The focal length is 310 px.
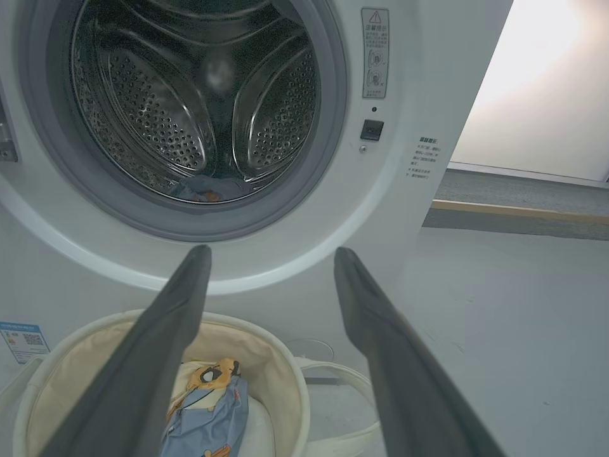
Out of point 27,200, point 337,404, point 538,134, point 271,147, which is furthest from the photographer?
point 538,134

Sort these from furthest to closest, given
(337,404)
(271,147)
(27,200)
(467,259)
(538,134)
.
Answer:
(538,134) → (467,259) → (271,147) → (337,404) → (27,200)

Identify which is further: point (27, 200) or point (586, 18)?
point (586, 18)

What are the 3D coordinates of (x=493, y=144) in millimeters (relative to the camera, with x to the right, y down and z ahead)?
(852, -379, 1456)

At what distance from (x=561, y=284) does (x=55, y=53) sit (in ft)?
4.43

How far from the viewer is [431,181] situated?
1.234 feet

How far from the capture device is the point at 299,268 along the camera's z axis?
42.7cm

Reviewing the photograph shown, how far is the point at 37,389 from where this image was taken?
11.85 inches

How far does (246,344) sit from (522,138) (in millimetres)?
1567

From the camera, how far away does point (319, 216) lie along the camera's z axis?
1.322ft

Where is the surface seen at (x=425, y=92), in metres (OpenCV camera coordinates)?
(0.121, -0.136, 0.319)

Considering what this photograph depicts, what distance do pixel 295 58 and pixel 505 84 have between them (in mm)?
1111

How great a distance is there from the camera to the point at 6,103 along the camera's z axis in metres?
0.28

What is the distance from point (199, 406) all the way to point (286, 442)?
4.34 inches

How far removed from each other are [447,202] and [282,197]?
38.45 inches

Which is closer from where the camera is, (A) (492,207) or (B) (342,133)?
(B) (342,133)

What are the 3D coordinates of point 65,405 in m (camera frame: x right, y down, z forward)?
(-0.277, 0.207, 0.337)

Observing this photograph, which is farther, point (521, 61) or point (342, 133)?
point (521, 61)

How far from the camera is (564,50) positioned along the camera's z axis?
4.031ft

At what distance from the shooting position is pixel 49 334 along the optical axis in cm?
43.3

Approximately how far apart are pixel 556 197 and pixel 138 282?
1.64 metres

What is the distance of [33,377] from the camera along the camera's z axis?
305 millimetres

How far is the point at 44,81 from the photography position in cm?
27.4
